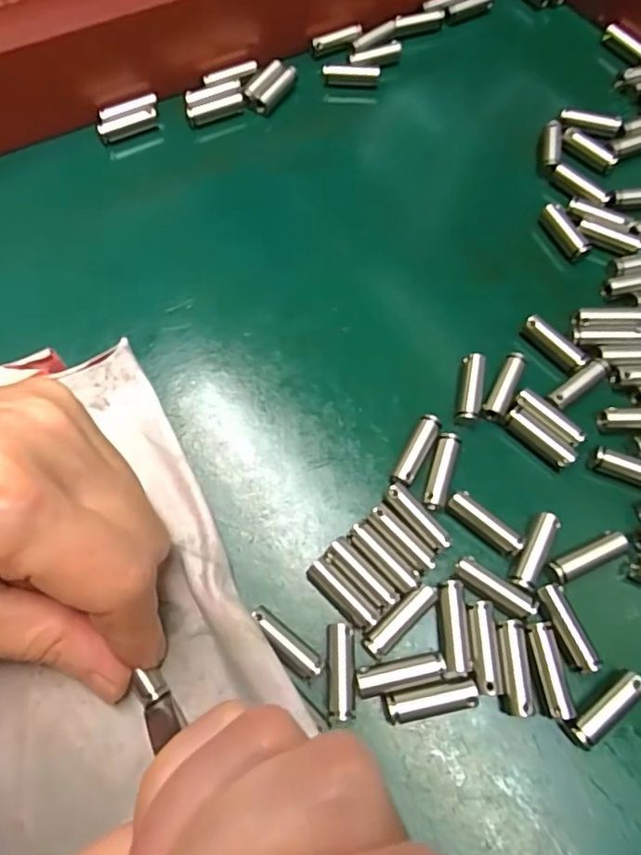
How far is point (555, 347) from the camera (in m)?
0.19
